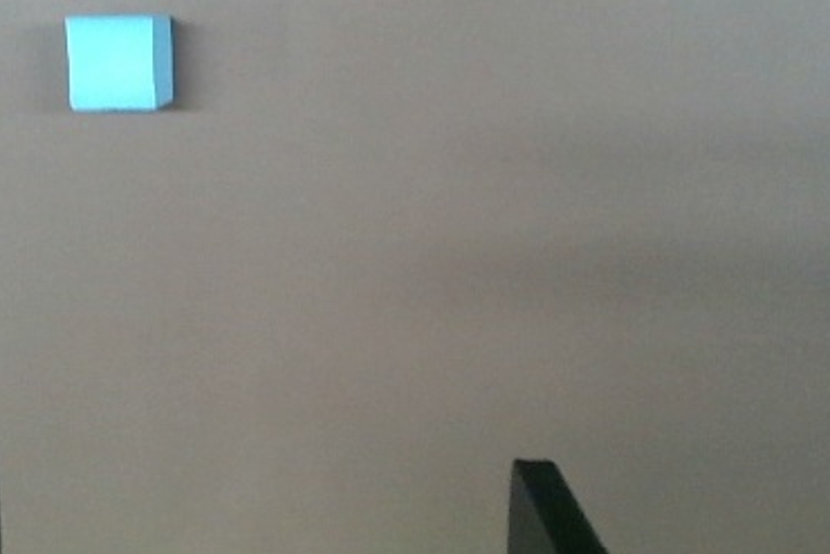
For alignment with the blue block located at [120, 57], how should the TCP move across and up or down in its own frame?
left 11.6 centimetres, up 10.7 centimetres
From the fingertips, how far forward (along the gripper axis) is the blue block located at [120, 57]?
42.0 centimetres
